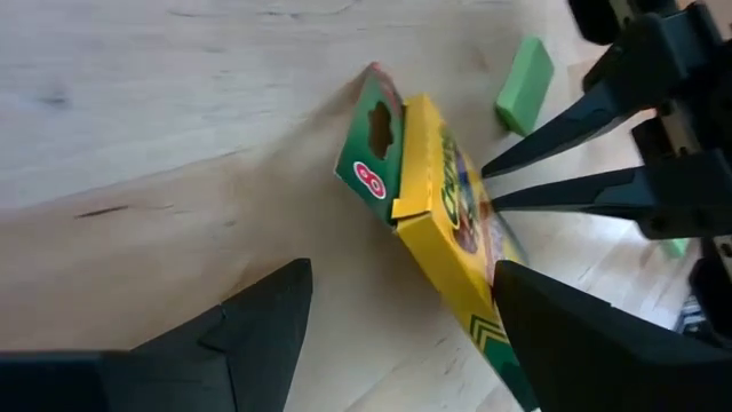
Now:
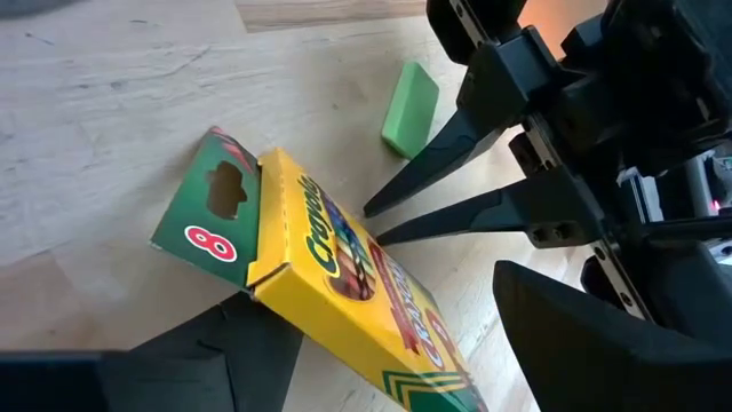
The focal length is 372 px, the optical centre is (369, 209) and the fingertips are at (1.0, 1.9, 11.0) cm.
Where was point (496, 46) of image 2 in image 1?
[659, 18]
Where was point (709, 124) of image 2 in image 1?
out of view
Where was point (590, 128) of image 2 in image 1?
out of view
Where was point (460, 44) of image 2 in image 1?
[597, 21]
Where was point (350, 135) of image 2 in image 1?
[465, 102]
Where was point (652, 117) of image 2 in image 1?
out of view
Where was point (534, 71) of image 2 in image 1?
[694, 49]
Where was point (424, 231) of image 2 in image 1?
[545, 199]
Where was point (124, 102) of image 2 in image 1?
[300, 33]
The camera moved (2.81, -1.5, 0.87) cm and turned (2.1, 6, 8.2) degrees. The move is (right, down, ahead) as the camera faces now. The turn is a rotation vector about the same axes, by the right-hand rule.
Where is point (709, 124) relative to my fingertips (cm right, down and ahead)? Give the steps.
Match in image 1: out of view, so can't triangulate
Estimated depth ≈ 9.4 cm
Right of the camera = (x - centre x) × depth / focal length = (709 - 369) × 9.4 / 372 = 8.6 cm
Down from the camera = (y - centre y) × depth / focal length = (124 - 209) × 9.4 / 372 = -2.1 cm
From the fingertips = (right, down, depth) - fingertips = (8.6, -2.1, 9.4) - (1.0, 1.9, 11.0) = (7.6, -4.0, -1.6) cm
Between the fingers? no
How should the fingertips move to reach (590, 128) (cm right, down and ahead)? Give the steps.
Match in image 1: out of view, so can't triangulate
Estimated depth ≈ 12.4 cm
Right of the camera = (x - centre x) × depth / focal length = (590 - 369) × 12.4 / 372 = 7.4 cm
Down from the camera = (y - centre y) × depth / focal length = (128 - 209) × 12.4 / 372 = -2.7 cm
From the fingertips = (right, down, depth) - fingertips = (7.4, -2.7, 12.4) - (1.0, 1.9, 11.0) = (6.4, -4.6, 1.4) cm
Between the fingers? no
